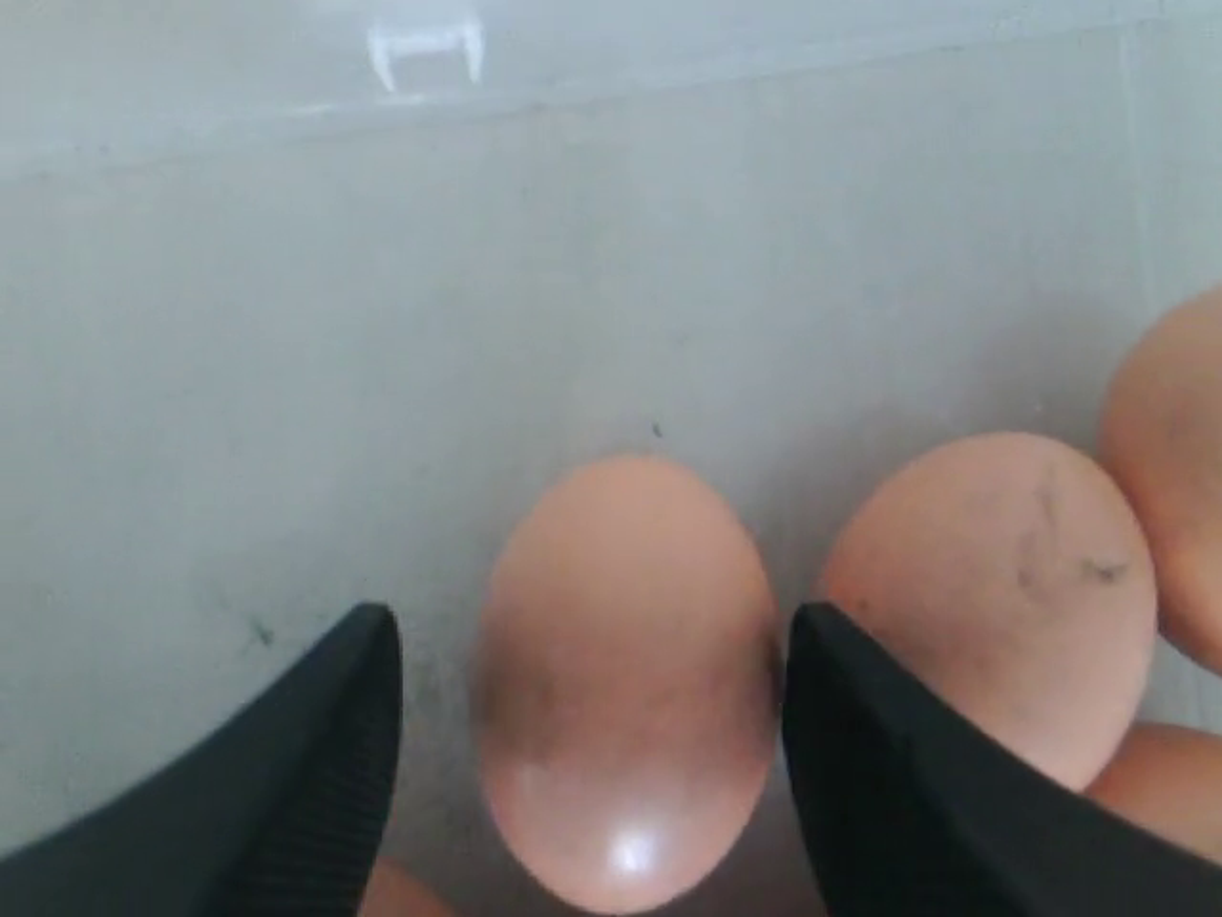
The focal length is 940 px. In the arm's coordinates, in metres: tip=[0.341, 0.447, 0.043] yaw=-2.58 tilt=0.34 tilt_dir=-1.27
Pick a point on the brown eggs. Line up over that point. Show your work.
Brown eggs: pixel (629, 669)
Where the gripper would land: (604, 670)
Gap right in the picture ≈ 0.002 m
Gap up in the picture ≈ 0.003 m
Picture right, in the arm's axes = (cos(yaw), sin(yaw)) = (cos(-2.58), sin(-2.58)) = (-0.846, -0.533)
Picture up, in the arm's axes = (-sin(yaw), cos(yaw)) = (0.533, -0.846)
Move = gap right × picture right + gap up × picture up = 0.002 × (-0.846, -0.533) + 0.003 × (0.533, -0.846) = (0.000, -0.004) m
New position = tip + move = (0.341, 0.447) + (0.000, -0.004) = (0.341, 0.443) m
Distance to move = √(0.000² + (-0.004)²) = 0.004 m
Lined up before moving (within 0.02 m)? 0.004 < 0.02, so yes
